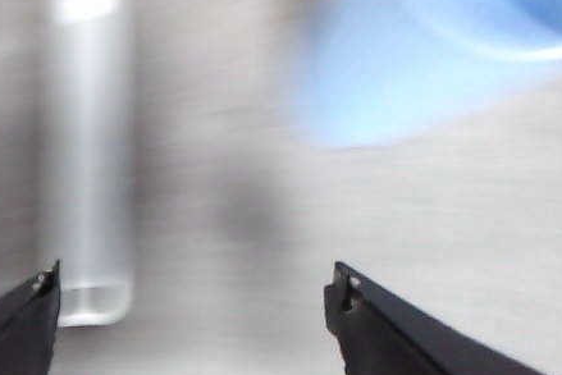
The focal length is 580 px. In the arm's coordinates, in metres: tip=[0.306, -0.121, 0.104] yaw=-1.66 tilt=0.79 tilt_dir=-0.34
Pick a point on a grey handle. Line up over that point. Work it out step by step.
Grey handle: at (85, 114)
Going straight down, the gripper lands at: (138, 334)
Error right in the picture: about -0.026 m
Error up in the picture: about 0.087 m
Picture right, in the arm's axes = (cos(yaw), sin(yaw)) = (cos(-1.66), sin(-1.66)) = (-0.089, -0.996)
Picture up, in the arm's axes = (-sin(yaw), cos(yaw)) = (0.996, -0.089)
Move = error right * picture right + error up * picture up = -0.026 * (-0.089, -0.996) + 0.087 * (0.996, -0.089) = (0.089, 0.018) m
New position = tip + move = (0.306, -0.121) + (0.089, 0.018) = (0.395, -0.103) m
Distance to move = sqrt(0.089^2 + 0.018^2) = 0.091 m
Lined up before moving (within 0.02 m)? 0.091 >= 0.02, so no
